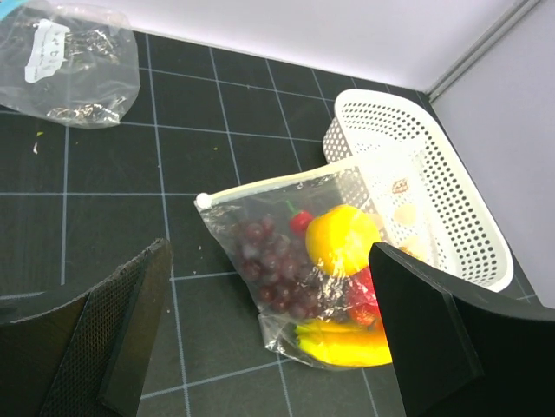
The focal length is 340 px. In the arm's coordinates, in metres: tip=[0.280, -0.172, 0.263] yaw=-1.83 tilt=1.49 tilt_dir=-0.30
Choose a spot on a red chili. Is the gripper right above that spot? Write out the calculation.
Red chili: at (299, 223)
Going straight down, the gripper lands at: (170, 357)
Offset right in the picture ≈ 0.098 m
Offset up in the picture ≈ 0.124 m
Picture right, in the arm's axes = (cos(yaw), sin(yaw)) = (cos(-1.83), sin(-1.83)) = (-0.256, -0.967)
Picture up, in the arm's axes = (-sin(yaw), cos(yaw)) = (0.967, -0.256)
Move = offset right · picture right + offset up · picture up = 0.098 · (-0.256, -0.967) + 0.124 · (0.967, -0.256) = (0.095, -0.127) m
Goal = tip + move = (0.280, -0.172) + (0.095, -0.127) = (0.375, -0.299) m
Distance to move = √(0.095² + (-0.127)²) = 0.159 m
Lined up (within 0.02 m)? 0.159 ≥ 0.02, so no
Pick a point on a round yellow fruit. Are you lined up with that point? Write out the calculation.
Round yellow fruit: at (342, 236)
Going straight down, the gripper lands at: (170, 357)
Offset right in the picture ≈ 0.131 m
Offset up in the picture ≈ 0.102 m
Picture right, in the arm's axes = (cos(yaw), sin(yaw)) = (cos(-1.83), sin(-1.83)) = (-0.256, -0.967)
Picture up, in the arm's axes = (-sin(yaw), cos(yaw)) = (0.967, -0.256)
Move = offset right · picture right + offset up · picture up = 0.131 · (-0.256, -0.967) + 0.102 · (0.967, -0.256) = (0.065, -0.153) m
Goal = tip + move = (0.280, -0.172) + (0.065, -0.153) = (0.345, -0.325) m
Distance to move = √(0.065² + (-0.153)²) = 0.166 m
Lined up (within 0.02 m)? 0.166 ≥ 0.02, so no
